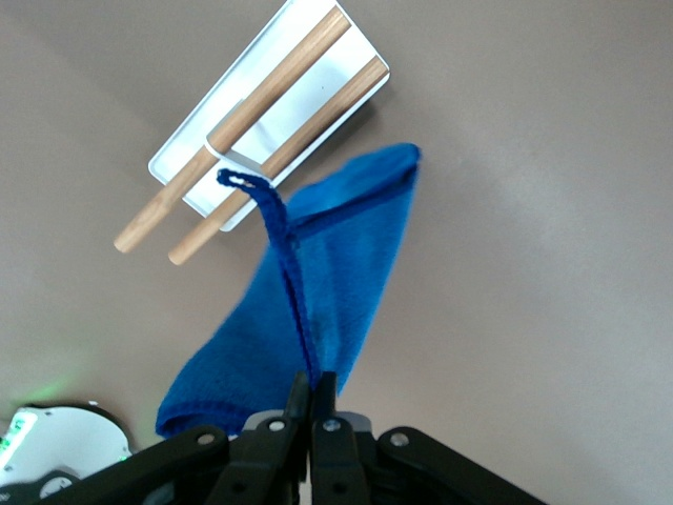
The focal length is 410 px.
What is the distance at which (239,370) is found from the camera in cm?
16.7

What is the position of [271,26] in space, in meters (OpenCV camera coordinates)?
(-0.059, -0.201, 0.354)

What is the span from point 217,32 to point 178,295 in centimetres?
30.0

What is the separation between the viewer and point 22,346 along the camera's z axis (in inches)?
21.26

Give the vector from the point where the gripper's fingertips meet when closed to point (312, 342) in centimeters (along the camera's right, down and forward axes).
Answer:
(-0.1, -2.7, 0.3)

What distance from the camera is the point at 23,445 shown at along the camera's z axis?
1.841 feet

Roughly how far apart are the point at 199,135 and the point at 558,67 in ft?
1.15

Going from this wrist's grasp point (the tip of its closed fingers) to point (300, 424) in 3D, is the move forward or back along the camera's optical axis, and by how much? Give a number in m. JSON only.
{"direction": "back", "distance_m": 0.038}

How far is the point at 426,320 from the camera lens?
0.54 m

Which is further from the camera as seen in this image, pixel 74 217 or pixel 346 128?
pixel 74 217

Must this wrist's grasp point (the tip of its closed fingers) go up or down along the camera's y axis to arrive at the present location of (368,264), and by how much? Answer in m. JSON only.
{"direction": "up", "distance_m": 0.058}

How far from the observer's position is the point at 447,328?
1.782 feet

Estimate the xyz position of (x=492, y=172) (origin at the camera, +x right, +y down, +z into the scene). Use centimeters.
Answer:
(16.3, -9.0, 43.2)

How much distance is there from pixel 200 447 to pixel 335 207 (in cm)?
19.3

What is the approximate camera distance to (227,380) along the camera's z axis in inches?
6.35

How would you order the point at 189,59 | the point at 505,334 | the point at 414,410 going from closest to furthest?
the point at 189,59
the point at 505,334
the point at 414,410

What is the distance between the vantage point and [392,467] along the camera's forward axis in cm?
10.5

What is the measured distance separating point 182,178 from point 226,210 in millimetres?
52

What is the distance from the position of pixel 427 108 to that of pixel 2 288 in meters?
0.54

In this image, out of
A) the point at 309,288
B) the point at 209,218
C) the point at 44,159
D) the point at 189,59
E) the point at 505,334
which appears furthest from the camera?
the point at 505,334

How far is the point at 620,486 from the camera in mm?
761

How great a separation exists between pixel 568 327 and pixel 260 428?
0.55 metres

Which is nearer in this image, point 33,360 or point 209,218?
point 209,218

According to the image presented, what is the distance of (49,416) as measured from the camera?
23.24 inches

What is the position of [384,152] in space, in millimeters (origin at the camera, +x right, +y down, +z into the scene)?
(43, -102, 395)

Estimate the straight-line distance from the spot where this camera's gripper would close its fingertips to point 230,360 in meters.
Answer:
0.04
